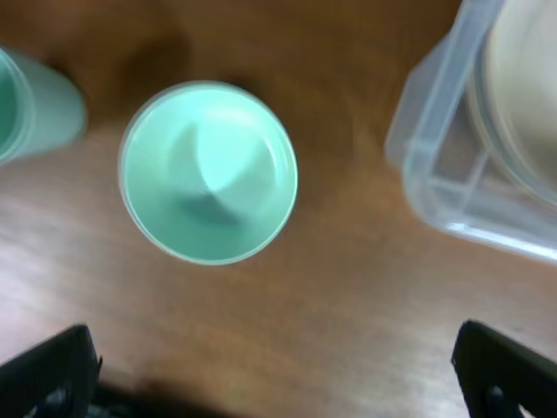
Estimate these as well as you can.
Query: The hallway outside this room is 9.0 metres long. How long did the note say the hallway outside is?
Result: 9.0 metres
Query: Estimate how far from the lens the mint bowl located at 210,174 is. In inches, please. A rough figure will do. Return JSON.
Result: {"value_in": 12}
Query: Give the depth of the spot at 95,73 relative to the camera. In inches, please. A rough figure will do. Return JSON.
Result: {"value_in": 11}
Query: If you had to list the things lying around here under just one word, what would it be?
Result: Kitchenware
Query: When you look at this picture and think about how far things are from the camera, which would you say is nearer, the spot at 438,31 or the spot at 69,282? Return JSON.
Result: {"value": "spot at 438,31"}
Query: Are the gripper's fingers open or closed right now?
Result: They're open
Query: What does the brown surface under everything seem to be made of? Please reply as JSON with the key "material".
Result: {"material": "wood"}
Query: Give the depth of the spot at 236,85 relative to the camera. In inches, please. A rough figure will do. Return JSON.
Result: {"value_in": 11}
